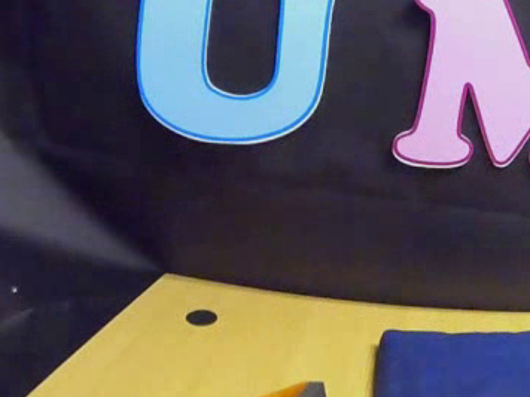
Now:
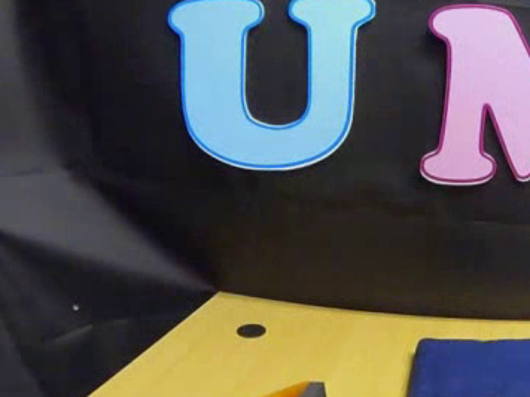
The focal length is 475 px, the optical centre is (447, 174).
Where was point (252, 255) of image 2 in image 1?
[203, 235]
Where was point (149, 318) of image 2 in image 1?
[92, 302]
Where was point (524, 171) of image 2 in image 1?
[502, 156]
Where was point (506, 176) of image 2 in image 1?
[483, 160]
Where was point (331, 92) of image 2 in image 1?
[301, 62]
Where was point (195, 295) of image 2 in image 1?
[140, 277]
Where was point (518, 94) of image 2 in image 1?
[502, 75]
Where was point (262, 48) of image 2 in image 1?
[229, 10]
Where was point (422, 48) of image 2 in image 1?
[404, 20]
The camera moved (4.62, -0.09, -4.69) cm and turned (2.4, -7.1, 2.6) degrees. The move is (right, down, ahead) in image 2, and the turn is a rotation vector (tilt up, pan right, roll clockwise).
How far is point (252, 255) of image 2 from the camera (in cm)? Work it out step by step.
In image 1: (203, 235)
Lens distortion: too large to triangulate
Estimated depth: about 82.3 cm
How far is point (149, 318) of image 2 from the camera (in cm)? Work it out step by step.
In image 1: (92, 302)
Lens distortion: too large to triangulate
Estimated depth: about 83.2 cm
